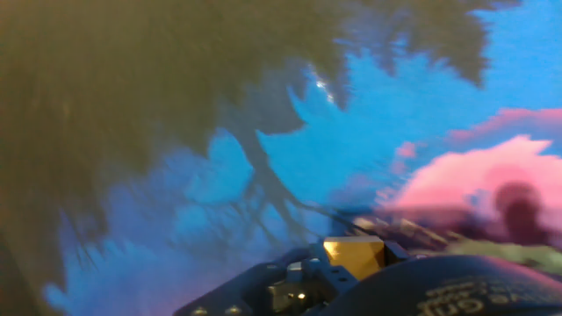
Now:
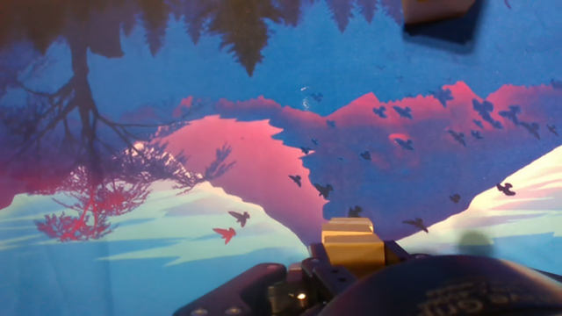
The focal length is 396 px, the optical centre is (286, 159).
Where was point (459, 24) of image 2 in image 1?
out of view
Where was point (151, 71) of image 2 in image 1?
[347, 130]
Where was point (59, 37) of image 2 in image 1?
[217, 130]
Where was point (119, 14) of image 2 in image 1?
[282, 76]
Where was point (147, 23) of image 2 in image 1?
[320, 74]
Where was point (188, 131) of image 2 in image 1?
[422, 187]
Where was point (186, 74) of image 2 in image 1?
[393, 118]
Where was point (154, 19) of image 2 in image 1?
[328, 66]
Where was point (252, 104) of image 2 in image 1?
[496, 125]
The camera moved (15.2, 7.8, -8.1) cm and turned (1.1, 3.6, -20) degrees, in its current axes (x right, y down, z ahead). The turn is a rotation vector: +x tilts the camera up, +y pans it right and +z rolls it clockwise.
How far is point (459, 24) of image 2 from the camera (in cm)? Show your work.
Match in image 1: out of view, so can't triangulate
Depth ≈ 34.1 cm
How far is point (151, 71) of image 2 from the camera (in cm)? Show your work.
Match in image 1: (347, 130)
Lens distortion: small
With the camera's turn undone = (347, 130) rotated by (-1.1, -3.6, 20) degrees = (327, 156)
Shift in x = 327 - 151 = 176 px
Pixels from centre = 327 - 286 = 41 px
Depth = (focal length × move right - pixels from centre × move ahead) / shift = (396 × 15.2 - 41 × (-8.1)) / 176 = (6019.2 - (-332.1)) / 176 = 6351.3 / 176 = 36.1 cm
